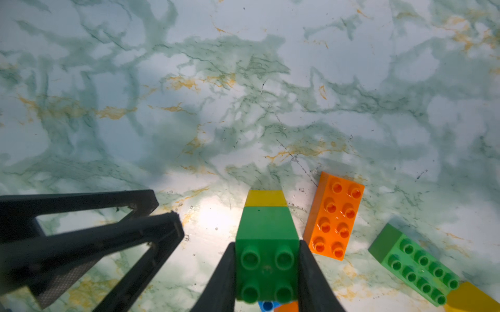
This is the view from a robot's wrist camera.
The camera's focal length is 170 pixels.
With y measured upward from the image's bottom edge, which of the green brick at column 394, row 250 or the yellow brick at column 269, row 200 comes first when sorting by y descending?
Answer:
the yellow brick
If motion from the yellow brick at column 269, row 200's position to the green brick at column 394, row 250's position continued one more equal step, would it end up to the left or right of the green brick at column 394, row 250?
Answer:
right
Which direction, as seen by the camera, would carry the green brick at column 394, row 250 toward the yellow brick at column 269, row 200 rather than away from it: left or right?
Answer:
left
